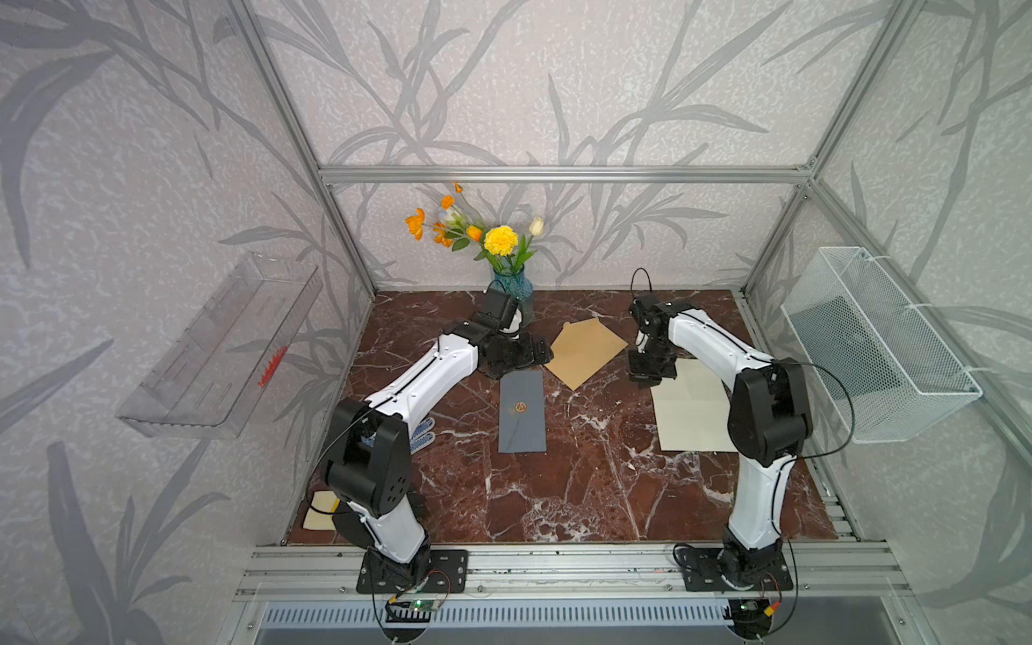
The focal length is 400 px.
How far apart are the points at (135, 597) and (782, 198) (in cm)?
147.7
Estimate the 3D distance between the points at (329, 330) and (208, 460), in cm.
43.2
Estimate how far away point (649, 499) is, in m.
0.84
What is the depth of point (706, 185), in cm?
101.6
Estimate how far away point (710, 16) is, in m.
0.74
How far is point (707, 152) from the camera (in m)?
0.95
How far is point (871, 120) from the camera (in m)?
0.82
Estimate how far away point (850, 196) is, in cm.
87.4
